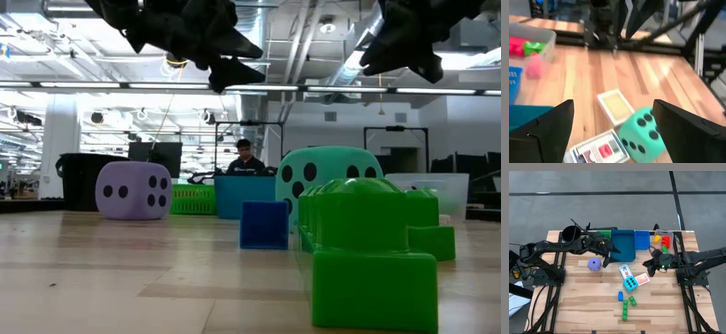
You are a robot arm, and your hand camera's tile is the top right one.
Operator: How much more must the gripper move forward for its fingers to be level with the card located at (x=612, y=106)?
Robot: about 22.7 cm
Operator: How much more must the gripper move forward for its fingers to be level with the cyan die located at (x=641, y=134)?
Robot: about 11.3 cm
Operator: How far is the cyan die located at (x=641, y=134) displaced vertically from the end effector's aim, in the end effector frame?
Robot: down: 11.9 cm
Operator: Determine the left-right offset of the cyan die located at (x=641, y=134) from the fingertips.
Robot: right: 5.7 cm
